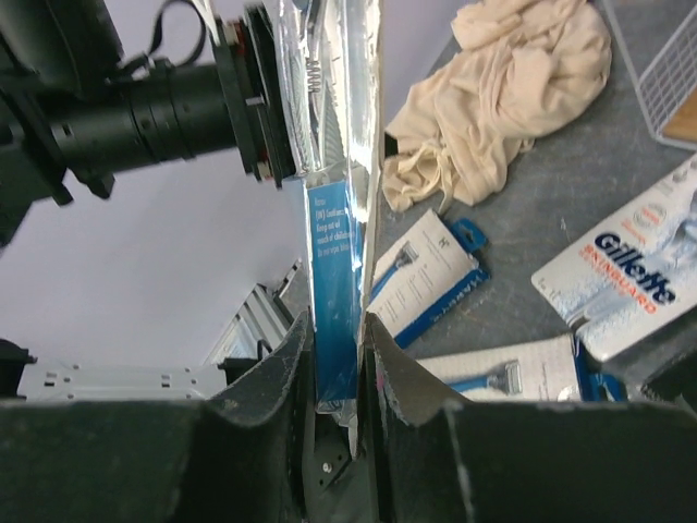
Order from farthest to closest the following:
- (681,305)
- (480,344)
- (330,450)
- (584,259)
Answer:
(330,450)
(480,344)
(584,259)
(681,305)

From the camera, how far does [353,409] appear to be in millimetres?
123

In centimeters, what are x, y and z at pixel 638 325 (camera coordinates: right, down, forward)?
(23.6, 5.1, 34.0)

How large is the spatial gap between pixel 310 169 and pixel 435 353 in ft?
1.362

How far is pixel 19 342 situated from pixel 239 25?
695 millimetres

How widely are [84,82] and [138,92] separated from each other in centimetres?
2.9

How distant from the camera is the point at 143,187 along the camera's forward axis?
0.657 m

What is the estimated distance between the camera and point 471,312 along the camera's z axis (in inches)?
18.88

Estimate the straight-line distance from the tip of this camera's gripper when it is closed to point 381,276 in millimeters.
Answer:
410

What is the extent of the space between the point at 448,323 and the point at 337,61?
0.423 metres

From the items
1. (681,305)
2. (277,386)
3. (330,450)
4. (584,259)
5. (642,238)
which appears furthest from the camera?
(330,450)

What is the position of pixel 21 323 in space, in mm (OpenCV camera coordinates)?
(-516, 96, 667)

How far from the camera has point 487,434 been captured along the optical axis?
0.111 ft

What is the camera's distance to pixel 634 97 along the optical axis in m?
0.441

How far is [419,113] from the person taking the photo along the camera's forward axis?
63.3 centimetres

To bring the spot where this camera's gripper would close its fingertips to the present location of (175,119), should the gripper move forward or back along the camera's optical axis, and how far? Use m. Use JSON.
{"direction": "forward", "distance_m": 0.112}

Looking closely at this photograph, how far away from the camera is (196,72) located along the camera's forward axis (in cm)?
26.2

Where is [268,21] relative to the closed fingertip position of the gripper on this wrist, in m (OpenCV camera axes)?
(-0.040, -0.151, 0.080)

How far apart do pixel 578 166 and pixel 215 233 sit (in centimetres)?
56.5

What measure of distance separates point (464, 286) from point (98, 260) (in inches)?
22.32

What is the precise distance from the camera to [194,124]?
264 millimetres

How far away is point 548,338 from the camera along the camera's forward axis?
1.342 ft

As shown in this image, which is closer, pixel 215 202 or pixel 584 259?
pixel 584 259

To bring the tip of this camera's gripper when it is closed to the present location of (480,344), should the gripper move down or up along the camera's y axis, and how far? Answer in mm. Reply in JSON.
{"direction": "down", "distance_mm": 68}

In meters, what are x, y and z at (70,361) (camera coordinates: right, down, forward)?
(-0.482, 0.172, 0.735)

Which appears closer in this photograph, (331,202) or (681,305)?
(331,202)

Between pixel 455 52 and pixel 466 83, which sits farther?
pixel 455 52
